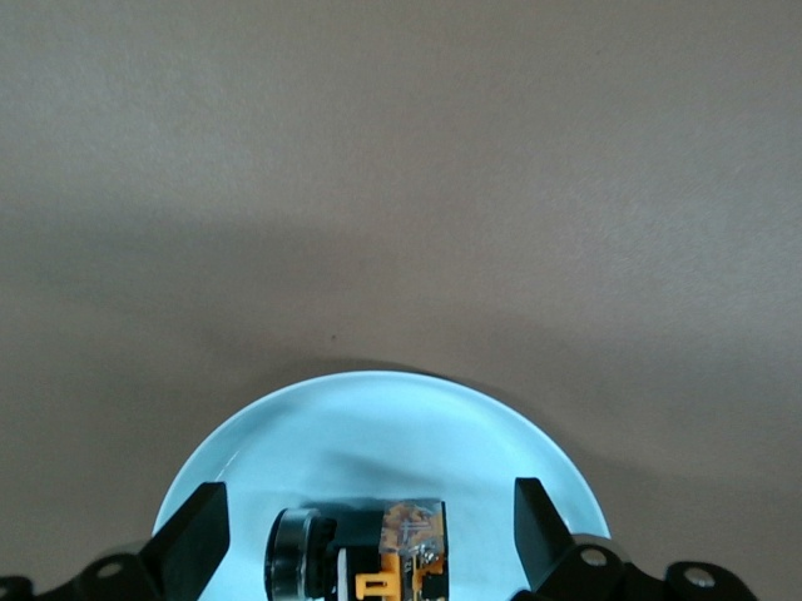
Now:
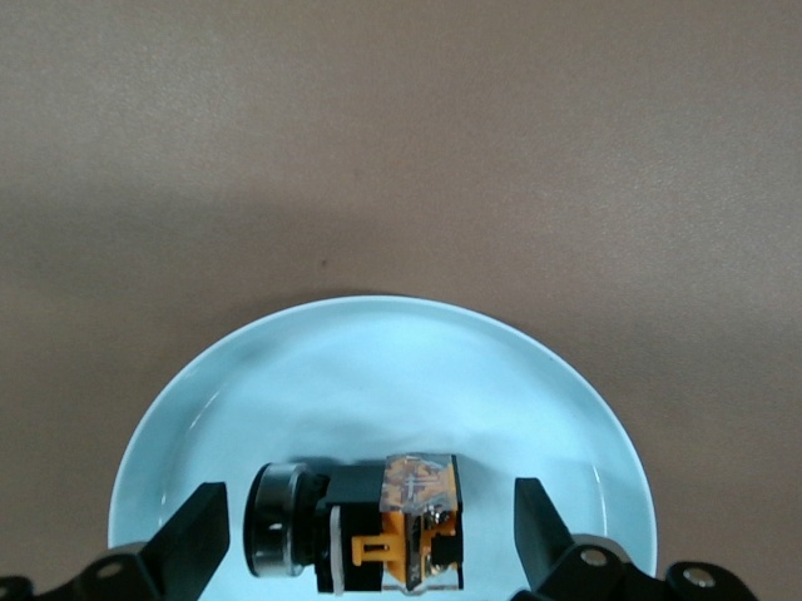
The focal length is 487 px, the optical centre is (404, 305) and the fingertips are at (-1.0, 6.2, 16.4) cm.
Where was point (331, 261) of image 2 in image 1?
[339, 335]
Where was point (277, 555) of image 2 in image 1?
[293, 589]
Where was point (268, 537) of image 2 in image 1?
[285, 574]
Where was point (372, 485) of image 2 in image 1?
[373, 529]
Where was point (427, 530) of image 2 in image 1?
[419, 569]
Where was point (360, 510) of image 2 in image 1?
[362, 552]
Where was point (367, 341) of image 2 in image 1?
[370, 405]
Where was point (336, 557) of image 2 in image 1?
[342, 592]
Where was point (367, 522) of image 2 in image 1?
[369, 562]
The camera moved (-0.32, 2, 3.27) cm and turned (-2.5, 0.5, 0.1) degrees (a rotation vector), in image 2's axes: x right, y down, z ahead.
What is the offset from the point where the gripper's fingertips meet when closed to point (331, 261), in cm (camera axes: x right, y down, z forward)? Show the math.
Same point in image 1: (339, 335)
Lens distortion: small
Without the rotation = (339, 335) rotated by (2.5, -0.5, -0.1) degrees = (335, 314)
Shift in y = 314 - 261 = 53 px
Pixels from centre = 314 - 305 = 9 px
Depth = (focal length * move down - pixels from centre * move ahead) / shift = (487 * 2 - 9 * 3.27) / 53 = (974 - 29.43) / 53 = 944.57 / 53 = 17.8 cm
Right of the camera = (x - centre x) * depth / focal length = (331 - 404) * 17.8 / 487 = -2.7 cm
Down from the camera = (y - centre y) * depth / focal length = (261 - 305) * 17.8 / 487 = -1.6 cm
Offset = (right, down, depth) - fingertips = (-2.7, -1.6, 17.8) - (-1.0, 6.2, 16.4) = (-1.7, -7.8, 1.4) cm
Is that point where the fingertips would close? no
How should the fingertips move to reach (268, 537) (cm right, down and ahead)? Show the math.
Same point in image 1: (285, 574)
Lens distortion: small, but the point shifts too little to triangulate reliably
Depth by eye ≈ 15.0 cm
Right of the camera = (x - centre x) * depth / focal length = (268 - 404) * 15.0 / 487 = -4.2 cm
Down from the camera = (y - centre y) * depth / focal length = (537 - 305) * 15.0 / 487 = 7.1 cm
Offset = (right, down, depth) - fingertips = (-4.2, 7.1, 15.0) - (-1.0, 6.2, 16.4) = (-3.2, 0.9, -1.4) cm
Is that point where the fingertips would close? maybe
